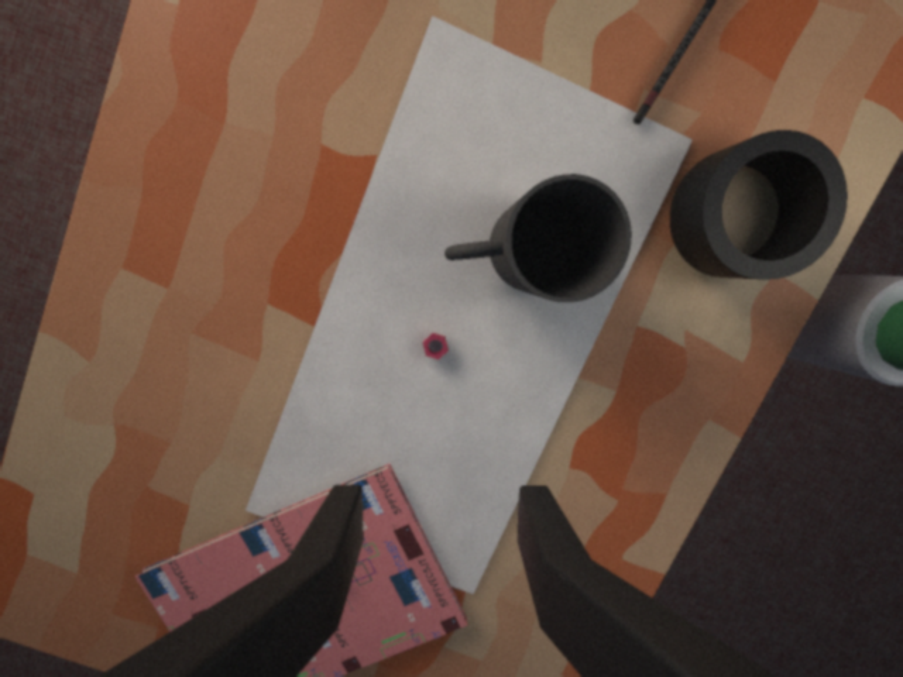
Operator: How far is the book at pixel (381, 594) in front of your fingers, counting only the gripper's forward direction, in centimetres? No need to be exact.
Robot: 26
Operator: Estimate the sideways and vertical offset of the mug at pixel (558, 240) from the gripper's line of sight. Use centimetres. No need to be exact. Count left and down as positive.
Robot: (-9, -7)
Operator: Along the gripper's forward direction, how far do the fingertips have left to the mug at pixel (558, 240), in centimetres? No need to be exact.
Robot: 27
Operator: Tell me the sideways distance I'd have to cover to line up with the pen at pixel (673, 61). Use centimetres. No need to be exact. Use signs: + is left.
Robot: -17
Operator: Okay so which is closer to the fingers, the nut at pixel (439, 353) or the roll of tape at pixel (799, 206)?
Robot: nut
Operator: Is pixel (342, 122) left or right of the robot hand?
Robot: left
